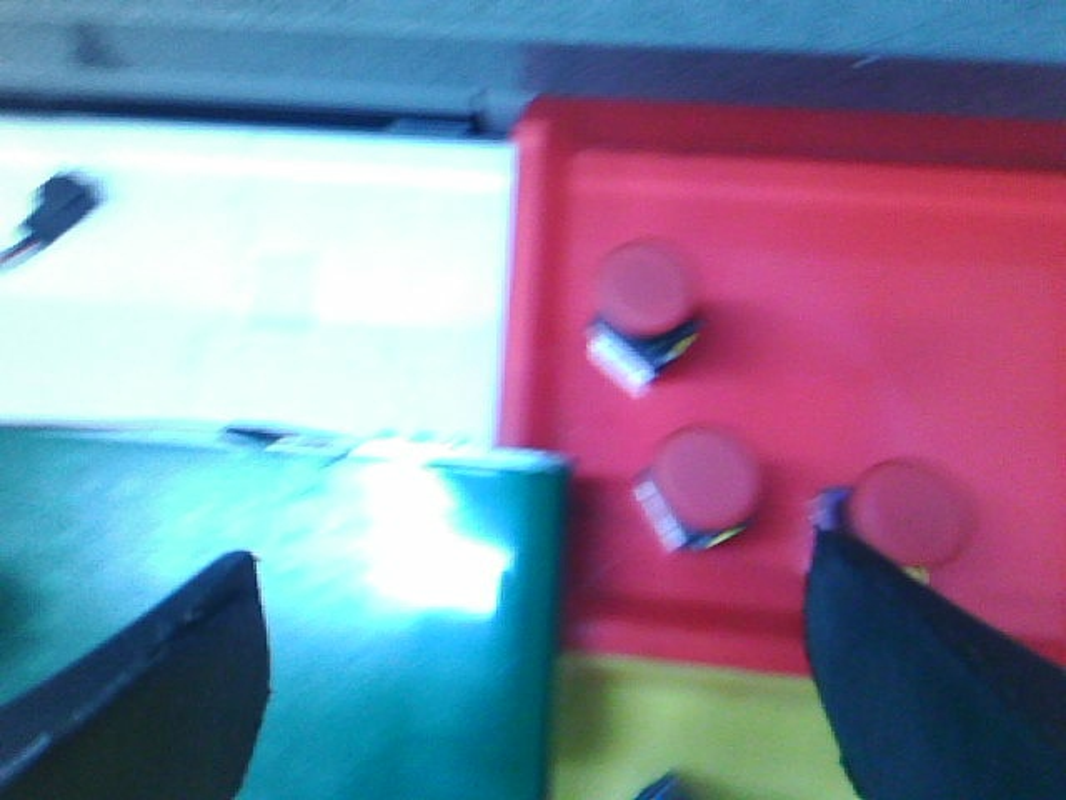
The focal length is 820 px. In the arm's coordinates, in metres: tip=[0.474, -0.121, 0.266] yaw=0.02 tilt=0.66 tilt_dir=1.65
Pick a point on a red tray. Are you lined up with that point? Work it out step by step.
Red tray: pixel (878, 257)
Spot straight below the gripper: (577, 624)
Offset right in the image ≈ 0.143 m
Offset up in the image ≈ 0.159 m
Image right, in the arm's axes = (cos(yaw), sin(yaw)) = (cos(0.02), sin(0.02)) = (1.000, 0.020)
Image up, in the arm's axes = (-sin(yaw), cos(yaw)) = (-0.020, 1.000)
Move = offset right · image right + offset up · image up = 0.143 · (1.000, 0.020) + 0.159 · (-0.020, 1.000) = (0.140, 0.162) m
Target = tip + move = (0.474, -0.121) + (0.140, 0.162) = (0.614, 0.041) m
Length of the move = √(0.140² + 0.162²) = 0.214 m
Lined up (within 0.02 m)? 0.214 ≥ 0.02, so no
